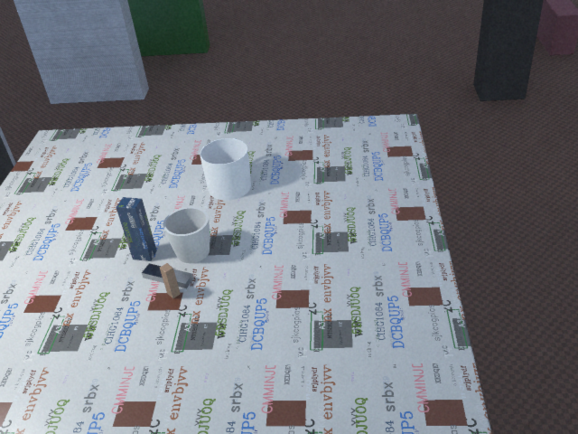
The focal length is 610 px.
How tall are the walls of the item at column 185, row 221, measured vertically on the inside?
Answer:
Roughly 6.3 centimetres.
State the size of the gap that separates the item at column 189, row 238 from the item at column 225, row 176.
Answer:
Roughly 10.6 centimetres.
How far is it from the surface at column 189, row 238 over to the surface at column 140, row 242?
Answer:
Roughly 9.2 centimetres.
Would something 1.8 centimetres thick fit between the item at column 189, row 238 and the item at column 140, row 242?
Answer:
Yes.
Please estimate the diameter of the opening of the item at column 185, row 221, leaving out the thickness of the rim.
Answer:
Roughly 6.7 centimetres.
